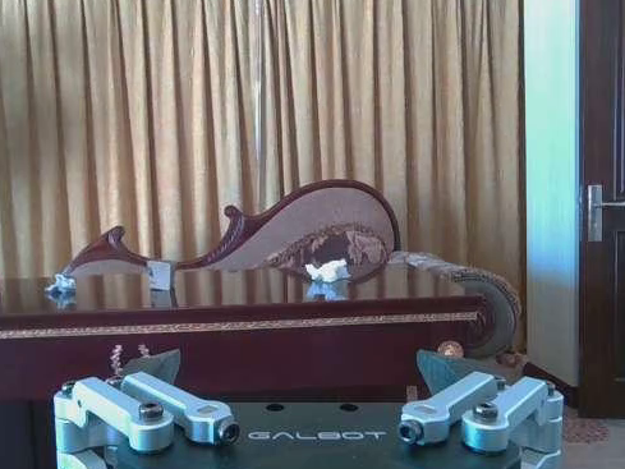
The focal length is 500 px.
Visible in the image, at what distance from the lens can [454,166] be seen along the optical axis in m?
3.038

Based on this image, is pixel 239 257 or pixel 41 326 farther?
pixel 239 257

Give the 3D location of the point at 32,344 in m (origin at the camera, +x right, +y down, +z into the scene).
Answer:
(-0.466, 0.183, 0.792)

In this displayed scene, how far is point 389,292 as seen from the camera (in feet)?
2.943

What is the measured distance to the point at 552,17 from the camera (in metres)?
2.365

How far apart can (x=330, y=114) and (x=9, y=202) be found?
1.944m

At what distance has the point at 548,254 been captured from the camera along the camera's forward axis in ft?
8.088

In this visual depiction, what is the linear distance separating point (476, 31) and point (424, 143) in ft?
2.393

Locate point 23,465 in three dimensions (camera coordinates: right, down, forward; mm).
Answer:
(-733, 589, 1196)

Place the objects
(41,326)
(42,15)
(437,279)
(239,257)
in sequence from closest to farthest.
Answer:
(41,326), (437,279), (239,257), (42,15)

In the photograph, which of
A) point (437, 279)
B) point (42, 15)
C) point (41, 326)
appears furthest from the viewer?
point (42, 15)

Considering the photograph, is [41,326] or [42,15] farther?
[42,15]

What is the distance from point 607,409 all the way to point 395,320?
5.997 ft

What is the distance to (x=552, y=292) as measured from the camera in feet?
7.960

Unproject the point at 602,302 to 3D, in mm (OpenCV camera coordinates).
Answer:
(1211, 285, 2163)

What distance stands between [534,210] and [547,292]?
41.7cm

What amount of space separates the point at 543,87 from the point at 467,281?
1.363 metres

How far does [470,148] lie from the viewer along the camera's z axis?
3.061m

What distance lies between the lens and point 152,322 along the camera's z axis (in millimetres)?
806

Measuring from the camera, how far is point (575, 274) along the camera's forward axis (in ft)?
7.326

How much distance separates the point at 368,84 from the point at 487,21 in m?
0.803

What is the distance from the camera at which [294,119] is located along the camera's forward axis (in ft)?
9.684

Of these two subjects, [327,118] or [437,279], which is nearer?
[437,279]
